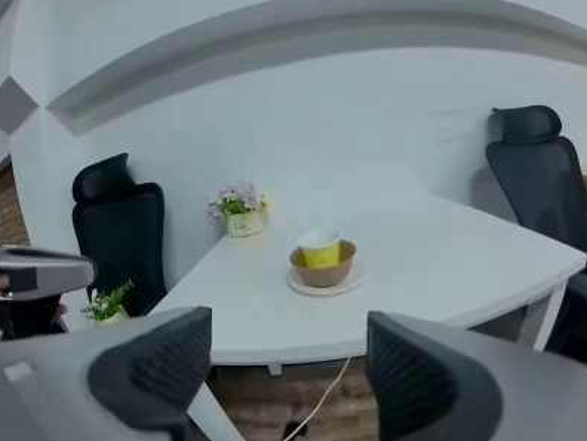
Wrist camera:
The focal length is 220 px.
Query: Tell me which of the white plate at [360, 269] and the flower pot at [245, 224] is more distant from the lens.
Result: The flower pot.
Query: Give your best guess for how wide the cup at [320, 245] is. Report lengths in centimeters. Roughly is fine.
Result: Approximately 6 centimeters.
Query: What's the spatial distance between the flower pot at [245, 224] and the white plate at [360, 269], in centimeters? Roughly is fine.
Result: Approximately 44 centimeters.
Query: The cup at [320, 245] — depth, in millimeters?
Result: Approximately 367 millimeters.
